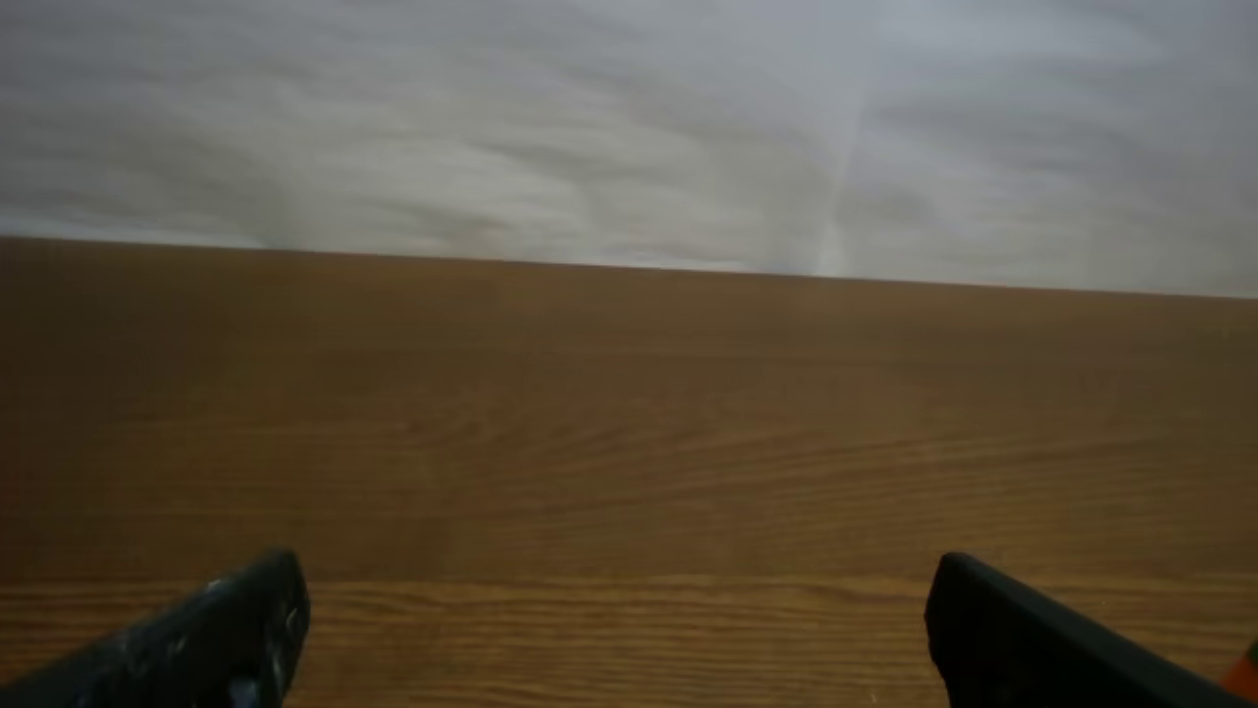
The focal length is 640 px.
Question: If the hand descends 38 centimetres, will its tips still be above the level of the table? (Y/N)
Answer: N

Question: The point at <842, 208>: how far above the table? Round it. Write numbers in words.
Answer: seven centimetres

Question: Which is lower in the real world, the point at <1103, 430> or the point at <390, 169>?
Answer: the point at <1103, 430>

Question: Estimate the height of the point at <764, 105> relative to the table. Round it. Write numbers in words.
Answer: sixteen centimetres

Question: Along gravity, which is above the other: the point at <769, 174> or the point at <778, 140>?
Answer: the point at <778, 140>

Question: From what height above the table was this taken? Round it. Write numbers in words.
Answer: twenty-six centimetres

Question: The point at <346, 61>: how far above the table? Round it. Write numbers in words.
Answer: seventeen centimetres

